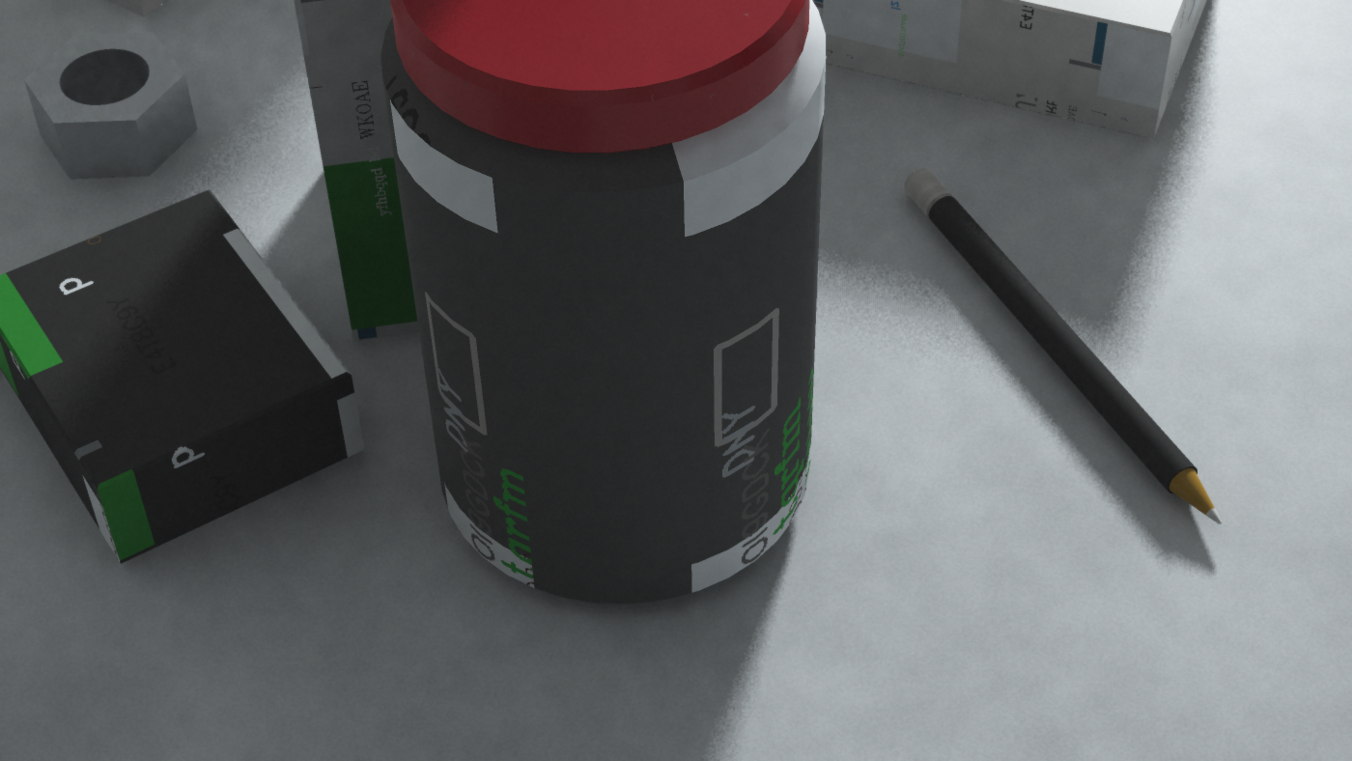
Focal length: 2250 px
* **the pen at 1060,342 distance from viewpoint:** 562mm.
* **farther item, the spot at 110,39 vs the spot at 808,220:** The spot at 110,39.
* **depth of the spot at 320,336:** 540mm.
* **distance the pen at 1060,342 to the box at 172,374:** 218mm.
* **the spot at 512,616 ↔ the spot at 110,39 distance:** 226mm.
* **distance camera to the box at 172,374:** 532mm.
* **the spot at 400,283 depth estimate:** 566mm.
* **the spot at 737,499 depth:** 497mm.
